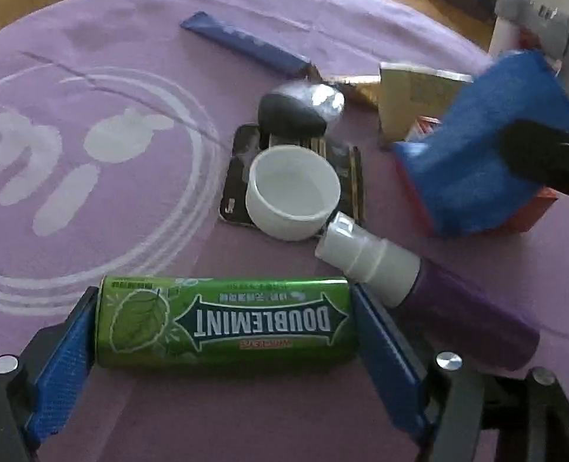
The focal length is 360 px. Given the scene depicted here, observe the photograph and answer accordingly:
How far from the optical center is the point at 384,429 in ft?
0.380

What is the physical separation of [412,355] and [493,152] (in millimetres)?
76

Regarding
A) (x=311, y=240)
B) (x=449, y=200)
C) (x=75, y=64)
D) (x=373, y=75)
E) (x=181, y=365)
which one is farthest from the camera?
(x=373, y=75)

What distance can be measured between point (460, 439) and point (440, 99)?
17.5cm

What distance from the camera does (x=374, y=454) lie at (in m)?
0.110

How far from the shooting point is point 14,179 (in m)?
0.128

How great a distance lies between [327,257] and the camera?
0.445ft

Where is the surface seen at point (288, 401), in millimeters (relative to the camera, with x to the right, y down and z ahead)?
(3, 58, 115)

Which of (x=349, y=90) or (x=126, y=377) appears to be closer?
(x=126, y=377)

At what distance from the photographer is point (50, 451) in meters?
0.083

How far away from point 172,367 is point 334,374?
5.7cm

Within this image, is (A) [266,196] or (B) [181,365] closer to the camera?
(B) [181,365]

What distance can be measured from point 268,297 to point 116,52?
18.0 centimetres

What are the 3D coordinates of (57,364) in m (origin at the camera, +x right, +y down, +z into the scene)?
(-0.053, 0.034, 0.071)

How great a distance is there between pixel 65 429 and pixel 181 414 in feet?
0.130

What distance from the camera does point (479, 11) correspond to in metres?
2.081

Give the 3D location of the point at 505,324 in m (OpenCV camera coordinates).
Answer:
(0.090, 0.039, 0.123)

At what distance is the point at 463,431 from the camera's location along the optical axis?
0.057 metres

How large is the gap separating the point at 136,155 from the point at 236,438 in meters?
0.125

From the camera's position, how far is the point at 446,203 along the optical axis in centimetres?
12.7

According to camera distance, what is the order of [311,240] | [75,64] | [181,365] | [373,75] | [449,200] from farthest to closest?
[373,75] → [75,64] → [311,240] → [449,200] → [181,365]

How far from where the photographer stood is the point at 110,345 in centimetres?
9.3

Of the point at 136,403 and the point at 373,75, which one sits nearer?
the point at 136,403
